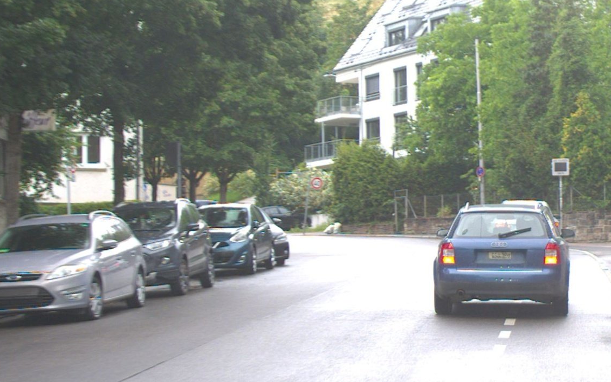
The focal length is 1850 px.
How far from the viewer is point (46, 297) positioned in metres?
24.7

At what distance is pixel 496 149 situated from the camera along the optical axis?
77362mm

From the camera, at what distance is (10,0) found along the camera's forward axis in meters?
28.3

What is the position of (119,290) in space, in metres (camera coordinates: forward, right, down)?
(25.91, -2.60, 1.39)

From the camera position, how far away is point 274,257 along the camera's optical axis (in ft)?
129

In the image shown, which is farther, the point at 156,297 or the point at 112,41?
the point at 112,41

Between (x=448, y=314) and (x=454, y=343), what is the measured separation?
12.9 ft

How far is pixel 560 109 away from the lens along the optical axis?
75.7 m

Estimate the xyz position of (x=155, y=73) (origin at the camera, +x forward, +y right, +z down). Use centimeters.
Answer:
(3893, -315, -246)

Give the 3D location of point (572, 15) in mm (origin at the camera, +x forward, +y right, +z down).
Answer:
(76100, 11001, -7168)

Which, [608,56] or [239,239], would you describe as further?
[608,56]

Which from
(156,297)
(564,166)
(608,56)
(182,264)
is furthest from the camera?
(608,56)

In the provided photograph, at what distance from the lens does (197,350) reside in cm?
1842

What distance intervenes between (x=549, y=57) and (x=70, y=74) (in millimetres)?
47929

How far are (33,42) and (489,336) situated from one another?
34.2 ft

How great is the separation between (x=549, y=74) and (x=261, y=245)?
127 feet

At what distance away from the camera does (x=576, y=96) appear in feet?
236

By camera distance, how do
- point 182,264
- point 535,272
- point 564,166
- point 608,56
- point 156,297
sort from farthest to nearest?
point 608,56, point 564,166, point 182,264, point 156,297, point 535,272

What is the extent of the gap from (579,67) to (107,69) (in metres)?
41.7

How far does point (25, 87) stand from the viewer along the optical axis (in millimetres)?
30981

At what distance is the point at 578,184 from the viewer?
70.1m

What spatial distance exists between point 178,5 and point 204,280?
19.1 feet

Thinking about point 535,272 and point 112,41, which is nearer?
point 535,272
